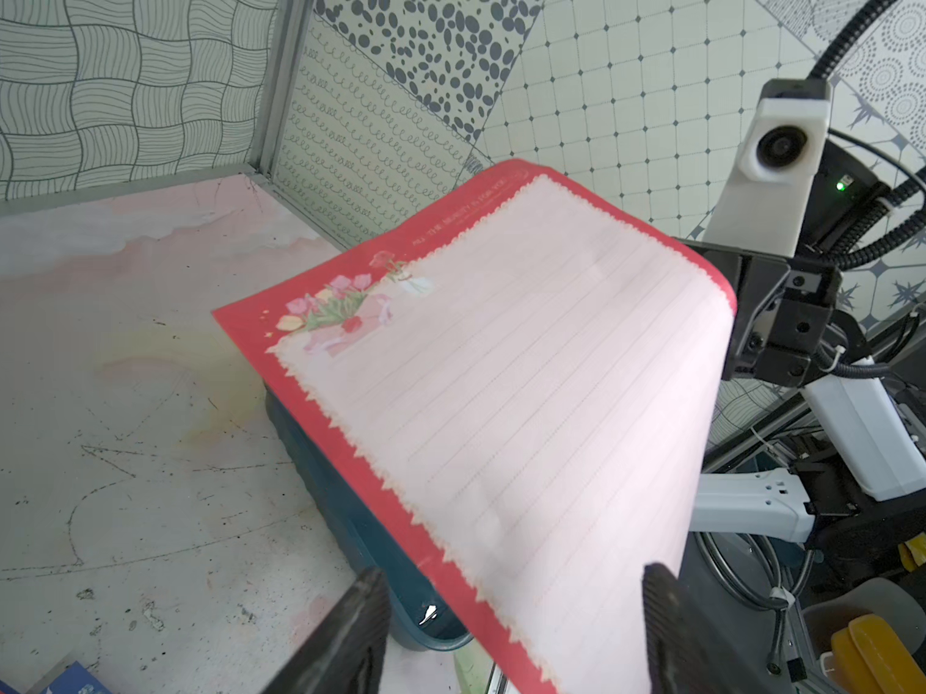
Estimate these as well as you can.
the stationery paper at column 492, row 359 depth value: 15.1 cm.
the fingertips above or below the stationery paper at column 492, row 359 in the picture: Below.
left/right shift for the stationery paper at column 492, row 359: Left by 0.8 cm.
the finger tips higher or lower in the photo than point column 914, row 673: Higher.
